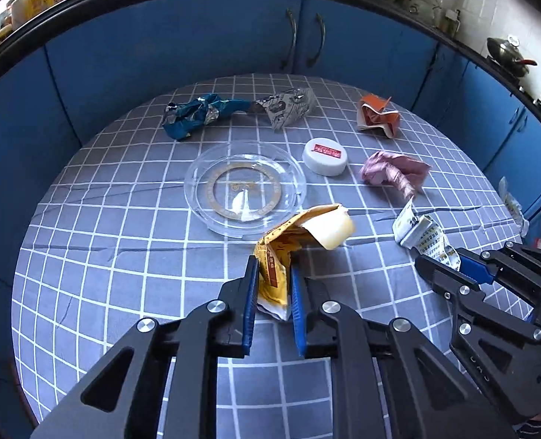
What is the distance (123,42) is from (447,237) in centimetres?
40.2

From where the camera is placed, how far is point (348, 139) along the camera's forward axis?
0.722 feet

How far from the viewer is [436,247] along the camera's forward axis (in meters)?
0.132

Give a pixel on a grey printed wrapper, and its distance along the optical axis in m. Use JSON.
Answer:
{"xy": [288, 107], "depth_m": 0.213}

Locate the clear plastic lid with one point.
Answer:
(245, 190)

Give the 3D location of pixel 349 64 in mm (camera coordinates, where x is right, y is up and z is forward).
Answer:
(177, 345, 403)

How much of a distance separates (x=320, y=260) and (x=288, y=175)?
0.248 ft

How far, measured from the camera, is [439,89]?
0.808 metres

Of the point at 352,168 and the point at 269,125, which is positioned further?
the point at 269,125

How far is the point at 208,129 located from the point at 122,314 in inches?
7.14

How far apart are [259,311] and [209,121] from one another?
176 mm

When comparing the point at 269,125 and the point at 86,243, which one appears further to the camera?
the point at 269,125

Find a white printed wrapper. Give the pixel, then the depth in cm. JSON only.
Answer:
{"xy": [422, 235], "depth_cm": 14.1}

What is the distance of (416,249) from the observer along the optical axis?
0.155 m

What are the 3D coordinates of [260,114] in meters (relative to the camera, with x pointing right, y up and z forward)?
(-0.011, 0.114, 0.230)

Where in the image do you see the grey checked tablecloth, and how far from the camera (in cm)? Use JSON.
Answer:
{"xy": [126, 254], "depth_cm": 13.4}

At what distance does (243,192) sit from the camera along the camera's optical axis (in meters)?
0.170

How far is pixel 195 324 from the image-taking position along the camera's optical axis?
68 mm

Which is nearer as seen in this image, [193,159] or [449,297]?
[449,297]

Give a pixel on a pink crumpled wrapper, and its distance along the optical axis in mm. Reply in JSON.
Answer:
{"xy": [394, 172], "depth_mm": 156}

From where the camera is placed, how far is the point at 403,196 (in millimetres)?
183

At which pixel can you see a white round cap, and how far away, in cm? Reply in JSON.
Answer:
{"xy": [326, 156], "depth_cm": 18.4}

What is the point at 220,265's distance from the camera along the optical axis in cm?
13.8
